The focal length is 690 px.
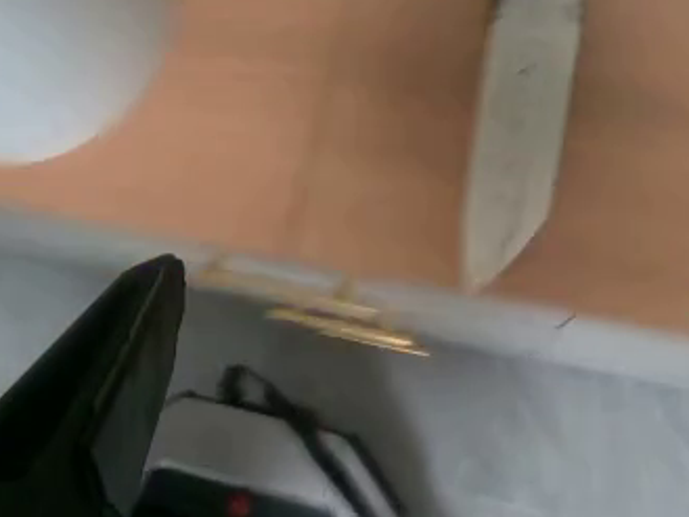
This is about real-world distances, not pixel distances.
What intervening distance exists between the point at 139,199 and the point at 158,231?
21 millimetres

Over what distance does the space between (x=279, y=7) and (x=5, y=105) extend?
0.15m

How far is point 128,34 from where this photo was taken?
0.35 meters

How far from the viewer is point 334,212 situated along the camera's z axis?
0.35m

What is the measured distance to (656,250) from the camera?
32.1cm

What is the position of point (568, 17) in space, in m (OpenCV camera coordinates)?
(0.113, -0.121, 0.341)

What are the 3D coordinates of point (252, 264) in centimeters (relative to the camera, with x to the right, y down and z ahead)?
(-4.7, 0.4, 35.8)

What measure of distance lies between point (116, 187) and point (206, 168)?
5.1cm

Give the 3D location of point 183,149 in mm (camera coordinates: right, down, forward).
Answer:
(-87, -58, 379)

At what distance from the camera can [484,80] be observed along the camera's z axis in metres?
0.35

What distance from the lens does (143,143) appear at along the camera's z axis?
384 mm

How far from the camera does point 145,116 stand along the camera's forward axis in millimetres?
387

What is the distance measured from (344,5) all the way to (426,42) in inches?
2.03

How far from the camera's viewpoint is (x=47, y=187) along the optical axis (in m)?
0.39

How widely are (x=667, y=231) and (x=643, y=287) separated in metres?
0.03

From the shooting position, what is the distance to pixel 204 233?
36.6cm

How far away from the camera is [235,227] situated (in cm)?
36.4

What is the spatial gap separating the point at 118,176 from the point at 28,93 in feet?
0.22
